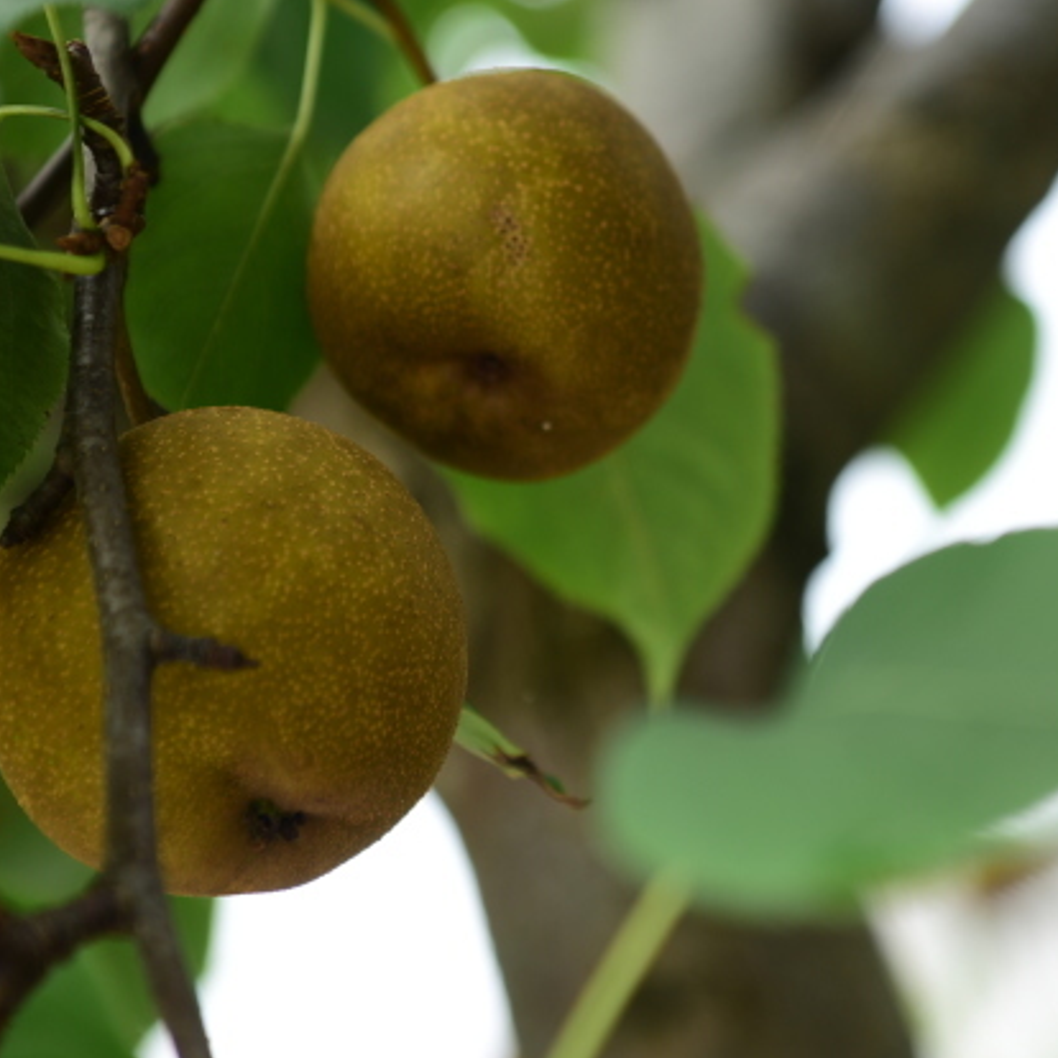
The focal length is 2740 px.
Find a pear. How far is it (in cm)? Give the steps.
Pixel: (269, 599)
Opposite edges: (8, 780), (438, 540)
Apparent size = sqrt((438 - 8)^2 + (780 - 540)^2) = 492 px
Real size ≈ 6.7 cm
Distance from the camera = focal length * real size / apparent size = 2740 * 6.7 / 492 = 37.3 cm
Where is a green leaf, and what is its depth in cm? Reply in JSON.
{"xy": [977, 698], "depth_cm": 30.0}
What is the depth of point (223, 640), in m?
0.365
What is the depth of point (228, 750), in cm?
36.6
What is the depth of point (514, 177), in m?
0.435
